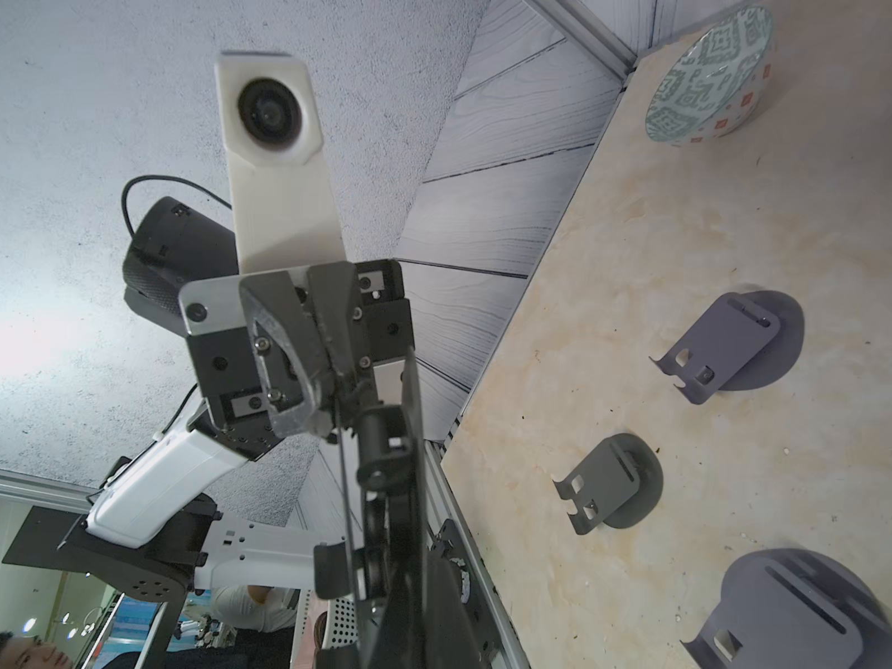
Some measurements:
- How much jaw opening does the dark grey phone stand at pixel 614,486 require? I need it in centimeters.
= 8.7
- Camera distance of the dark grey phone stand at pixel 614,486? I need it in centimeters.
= 35.1
